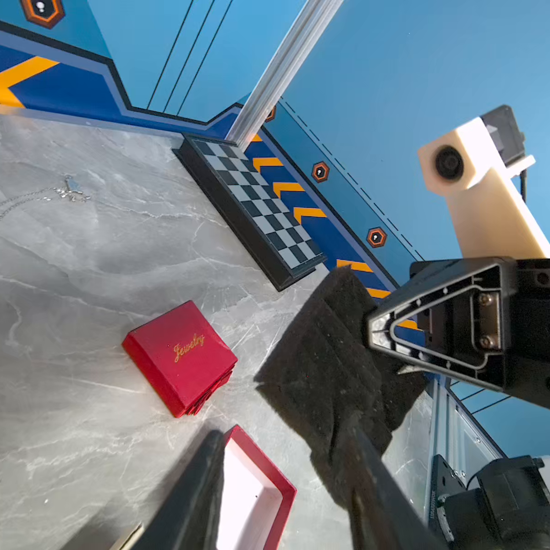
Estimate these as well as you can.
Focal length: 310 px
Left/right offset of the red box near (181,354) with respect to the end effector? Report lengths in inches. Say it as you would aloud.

left by four inches

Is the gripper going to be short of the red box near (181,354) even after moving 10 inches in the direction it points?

no

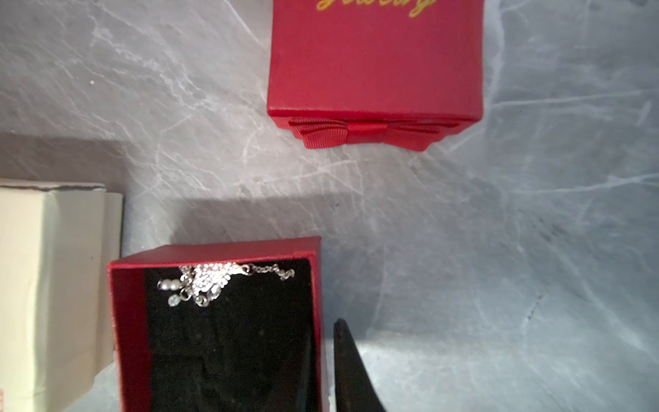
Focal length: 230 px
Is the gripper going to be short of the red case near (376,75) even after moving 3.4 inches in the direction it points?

no

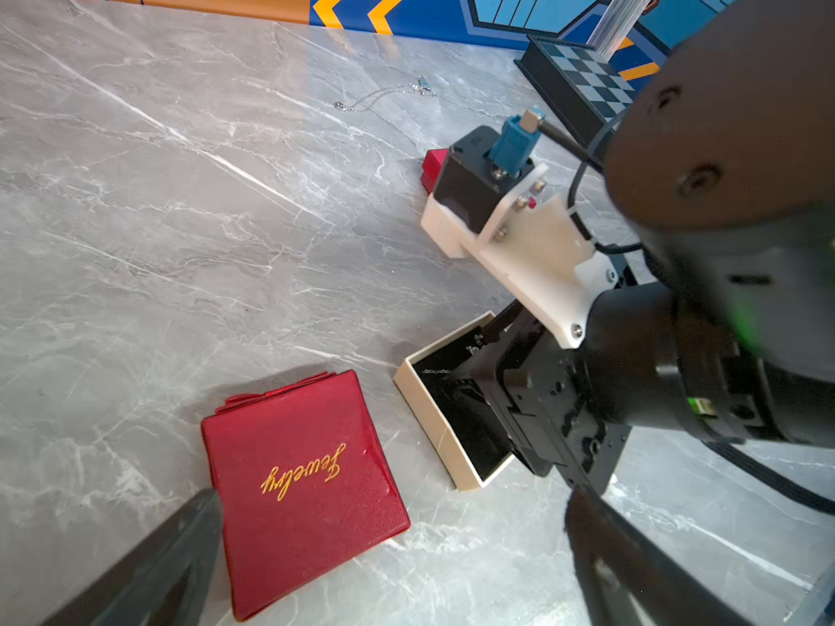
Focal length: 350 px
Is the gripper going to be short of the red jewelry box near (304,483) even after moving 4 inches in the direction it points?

no

